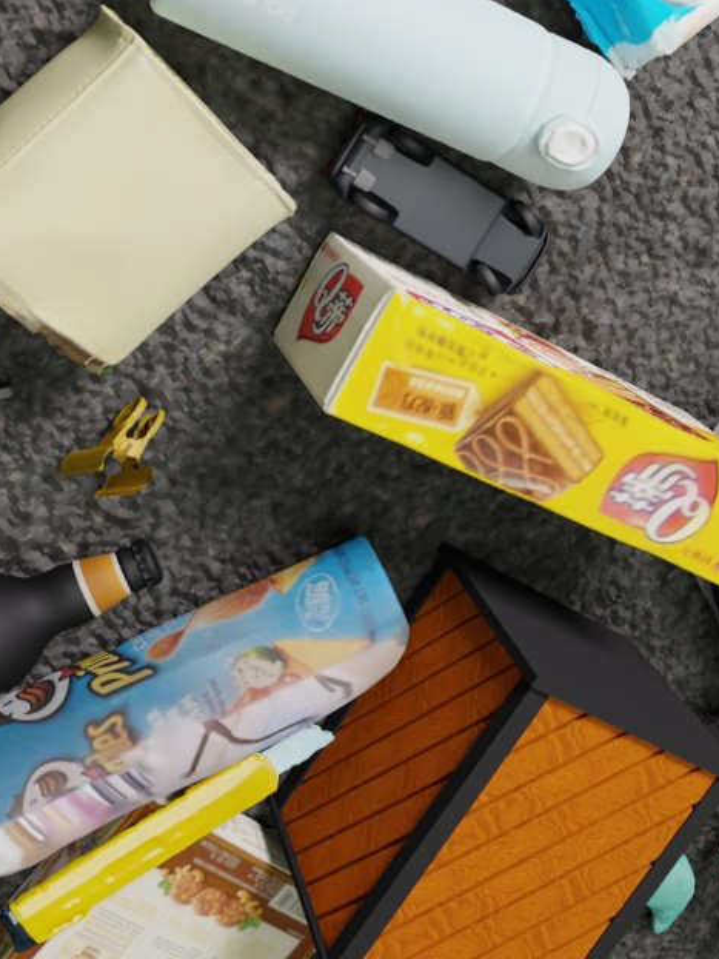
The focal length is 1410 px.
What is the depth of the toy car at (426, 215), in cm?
66.2
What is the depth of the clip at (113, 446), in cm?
64.8
